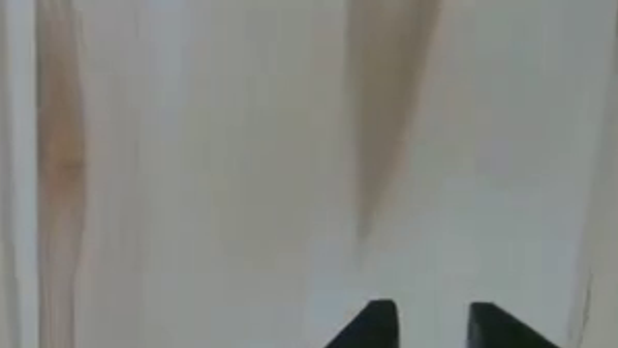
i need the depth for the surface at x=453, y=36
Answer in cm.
20.4 centimeters.

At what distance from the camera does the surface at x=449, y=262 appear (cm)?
21.4 centimeters.

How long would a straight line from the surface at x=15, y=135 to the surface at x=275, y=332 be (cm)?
10.3 centimeters.

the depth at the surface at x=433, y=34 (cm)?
20.5 centimeters.

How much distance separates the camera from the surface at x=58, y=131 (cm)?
22.0 centimeters.

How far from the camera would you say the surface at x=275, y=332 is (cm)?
22.3 centimeters.

